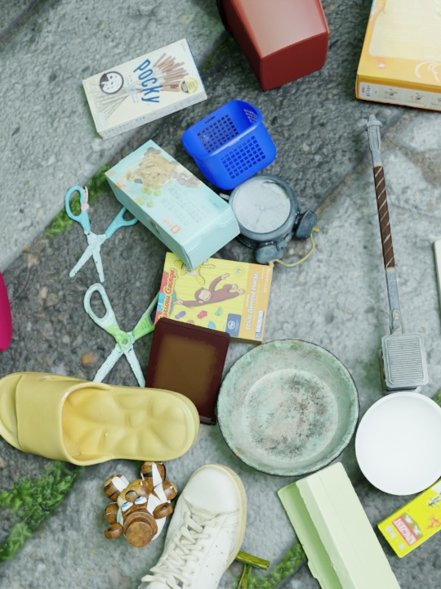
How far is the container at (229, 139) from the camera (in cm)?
90.0
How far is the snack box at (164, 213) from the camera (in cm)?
89.3
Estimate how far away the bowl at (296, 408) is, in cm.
84.2
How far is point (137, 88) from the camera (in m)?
0.966
